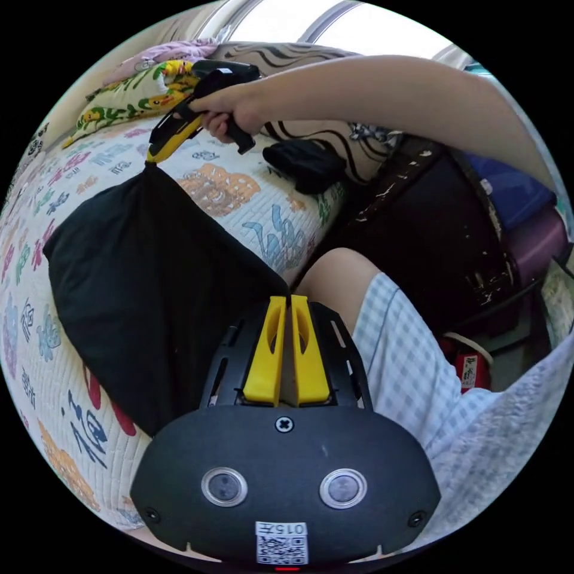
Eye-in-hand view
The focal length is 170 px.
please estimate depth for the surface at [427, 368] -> roughly 106 millimetres
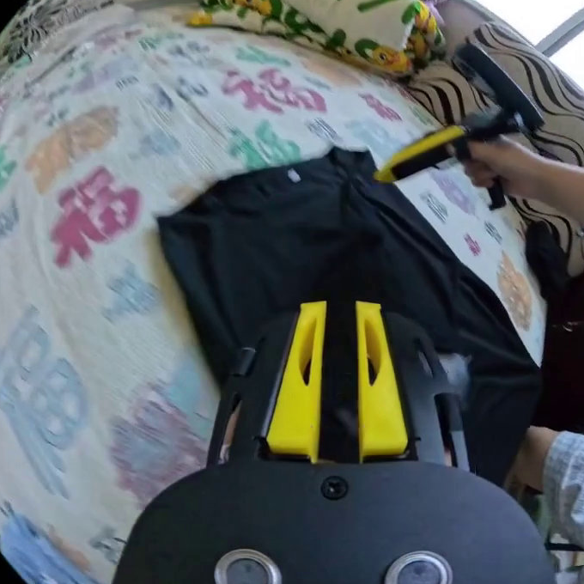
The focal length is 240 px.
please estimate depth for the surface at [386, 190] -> roughly 368 millimetres
